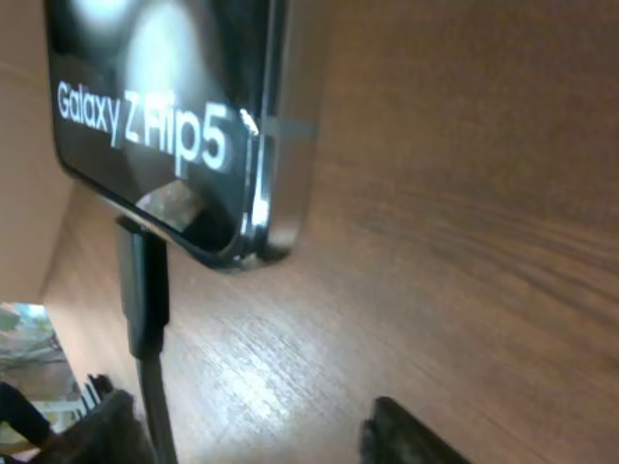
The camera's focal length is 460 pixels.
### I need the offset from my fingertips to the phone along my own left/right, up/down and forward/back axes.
Left 0.8 cm, up 6.8 cm, back 1.6 cm.

